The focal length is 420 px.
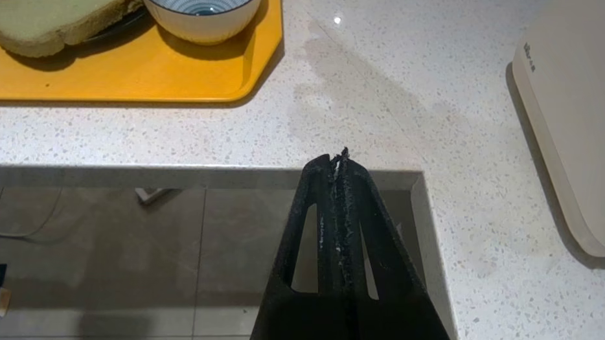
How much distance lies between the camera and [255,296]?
44.51 inches

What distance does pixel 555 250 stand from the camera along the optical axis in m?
0.349

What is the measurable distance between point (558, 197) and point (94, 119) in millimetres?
408

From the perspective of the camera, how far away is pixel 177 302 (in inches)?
43.40

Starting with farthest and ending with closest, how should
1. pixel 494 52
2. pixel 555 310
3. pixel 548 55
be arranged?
pixel 494 52
pixel 548 55
pixel 555 310

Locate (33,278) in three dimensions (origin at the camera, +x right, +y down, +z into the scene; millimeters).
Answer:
(-726, 293, 1094)

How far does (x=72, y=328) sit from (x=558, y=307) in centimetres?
110.8

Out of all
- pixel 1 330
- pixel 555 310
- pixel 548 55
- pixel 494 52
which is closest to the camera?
pixel 555 310

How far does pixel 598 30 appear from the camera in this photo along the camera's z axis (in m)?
0.318

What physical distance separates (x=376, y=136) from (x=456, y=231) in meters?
0.111

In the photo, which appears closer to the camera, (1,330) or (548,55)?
(548,55)

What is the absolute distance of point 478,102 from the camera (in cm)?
42.7

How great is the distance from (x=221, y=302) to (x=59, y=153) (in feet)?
2.790

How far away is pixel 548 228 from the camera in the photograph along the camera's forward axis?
1.179 ft

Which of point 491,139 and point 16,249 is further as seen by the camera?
point 16,249

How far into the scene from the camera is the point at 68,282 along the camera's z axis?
1099 millimetres

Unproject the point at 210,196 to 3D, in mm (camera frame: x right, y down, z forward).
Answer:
(-283, 81, 1281)

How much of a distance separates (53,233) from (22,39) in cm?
97.5

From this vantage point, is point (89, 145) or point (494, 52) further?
point (494, 52)

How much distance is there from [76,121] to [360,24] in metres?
0.308

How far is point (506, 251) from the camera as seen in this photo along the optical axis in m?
0.344

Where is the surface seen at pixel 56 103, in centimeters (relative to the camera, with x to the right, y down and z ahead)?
(-22.3, -6.0, 37.8)

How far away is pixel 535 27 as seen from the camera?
39.3 cm
